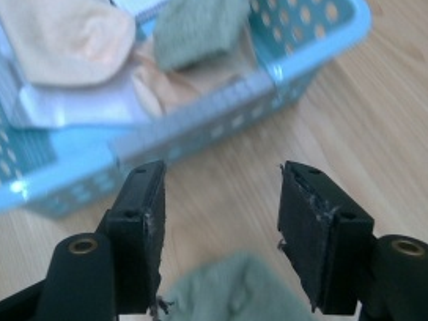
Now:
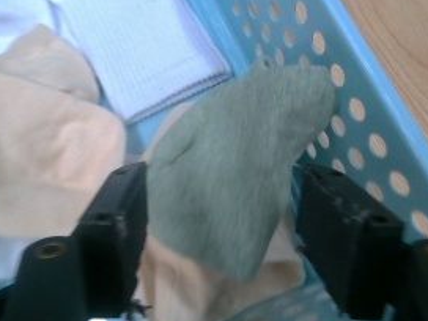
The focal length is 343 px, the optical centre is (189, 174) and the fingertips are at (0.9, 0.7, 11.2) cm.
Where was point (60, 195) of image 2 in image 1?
[88, 68]
